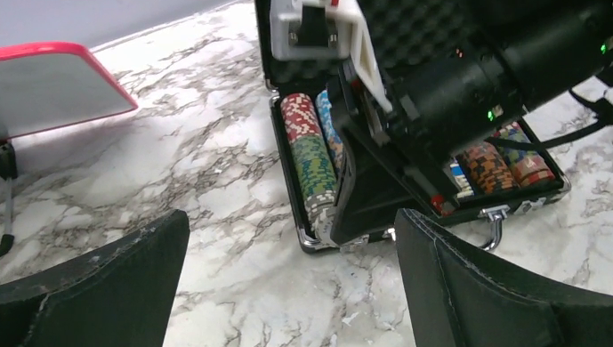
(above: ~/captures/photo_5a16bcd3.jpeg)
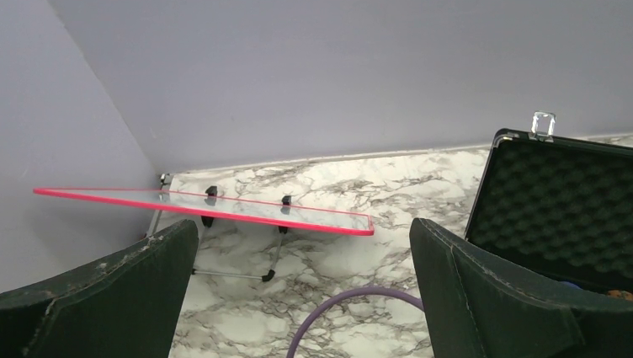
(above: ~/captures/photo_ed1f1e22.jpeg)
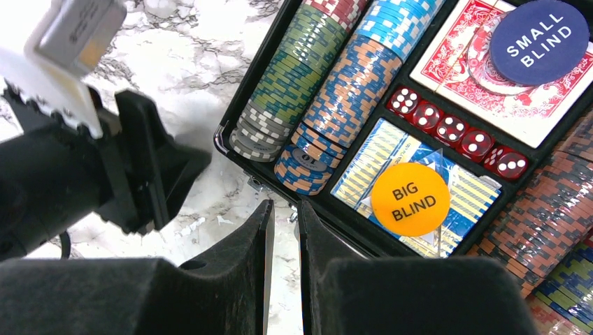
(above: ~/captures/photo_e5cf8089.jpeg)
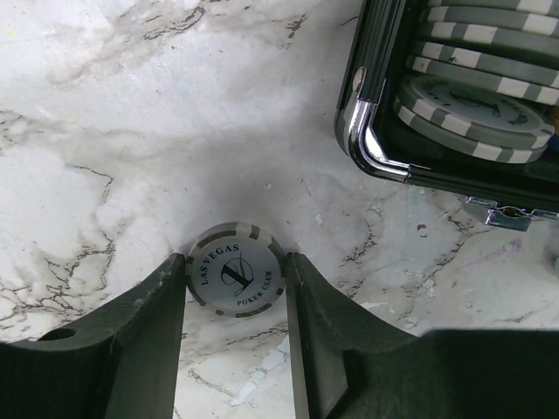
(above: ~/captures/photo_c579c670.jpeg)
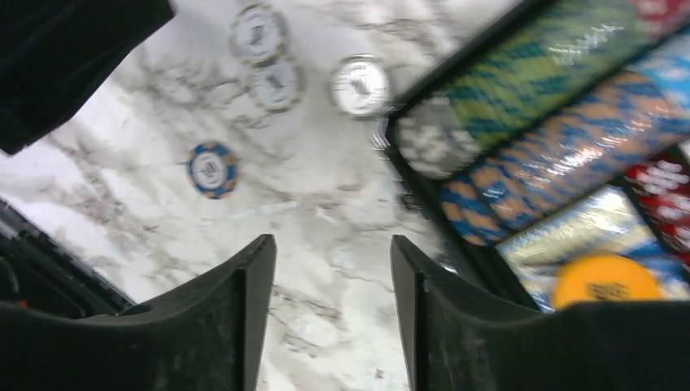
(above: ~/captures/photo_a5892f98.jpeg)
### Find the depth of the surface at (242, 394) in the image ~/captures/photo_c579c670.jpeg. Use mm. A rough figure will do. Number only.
178

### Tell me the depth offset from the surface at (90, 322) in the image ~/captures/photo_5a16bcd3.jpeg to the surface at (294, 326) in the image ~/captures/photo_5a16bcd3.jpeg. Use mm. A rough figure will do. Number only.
278

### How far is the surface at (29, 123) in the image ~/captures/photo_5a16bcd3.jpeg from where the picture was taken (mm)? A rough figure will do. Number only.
395

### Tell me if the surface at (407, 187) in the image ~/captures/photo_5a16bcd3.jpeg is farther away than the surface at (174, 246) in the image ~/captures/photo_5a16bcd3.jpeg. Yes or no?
Yes

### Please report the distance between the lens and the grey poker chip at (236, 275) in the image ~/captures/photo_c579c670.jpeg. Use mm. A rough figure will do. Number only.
144

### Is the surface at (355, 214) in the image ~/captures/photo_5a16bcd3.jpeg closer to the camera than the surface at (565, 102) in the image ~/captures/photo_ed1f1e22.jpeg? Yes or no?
Yes

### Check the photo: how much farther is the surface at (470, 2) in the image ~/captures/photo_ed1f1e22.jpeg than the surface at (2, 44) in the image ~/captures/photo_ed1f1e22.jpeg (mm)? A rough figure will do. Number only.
101

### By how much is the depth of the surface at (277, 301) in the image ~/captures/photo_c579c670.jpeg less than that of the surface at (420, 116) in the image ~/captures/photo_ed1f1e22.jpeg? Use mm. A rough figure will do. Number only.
580

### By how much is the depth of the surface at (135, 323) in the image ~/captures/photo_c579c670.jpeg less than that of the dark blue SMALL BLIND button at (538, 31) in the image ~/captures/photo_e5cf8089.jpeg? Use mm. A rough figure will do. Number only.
95

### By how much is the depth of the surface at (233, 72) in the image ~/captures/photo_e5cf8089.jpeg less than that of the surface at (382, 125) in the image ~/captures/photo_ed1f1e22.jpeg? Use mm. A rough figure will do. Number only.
481

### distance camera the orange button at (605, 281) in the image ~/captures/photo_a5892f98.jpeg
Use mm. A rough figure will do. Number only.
174

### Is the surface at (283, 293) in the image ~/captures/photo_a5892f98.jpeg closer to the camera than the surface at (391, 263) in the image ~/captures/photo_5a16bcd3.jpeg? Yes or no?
Yes

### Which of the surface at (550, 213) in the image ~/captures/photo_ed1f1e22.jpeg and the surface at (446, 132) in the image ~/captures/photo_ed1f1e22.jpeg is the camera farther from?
surface at (446, 132) in the image ~/captures/photo_ed1f1e22.jpeg

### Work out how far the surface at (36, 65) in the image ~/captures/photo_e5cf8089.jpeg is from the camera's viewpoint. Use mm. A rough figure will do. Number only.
124

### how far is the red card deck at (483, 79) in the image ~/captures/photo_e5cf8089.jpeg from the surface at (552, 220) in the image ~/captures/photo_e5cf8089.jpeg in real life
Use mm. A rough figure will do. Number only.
91

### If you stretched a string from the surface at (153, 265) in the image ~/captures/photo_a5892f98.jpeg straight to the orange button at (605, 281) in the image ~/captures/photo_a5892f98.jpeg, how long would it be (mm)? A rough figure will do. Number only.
324

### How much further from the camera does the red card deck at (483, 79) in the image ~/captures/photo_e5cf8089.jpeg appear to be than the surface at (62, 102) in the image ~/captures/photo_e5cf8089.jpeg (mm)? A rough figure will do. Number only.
44

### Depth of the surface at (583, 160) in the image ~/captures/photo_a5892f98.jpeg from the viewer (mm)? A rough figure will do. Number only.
160

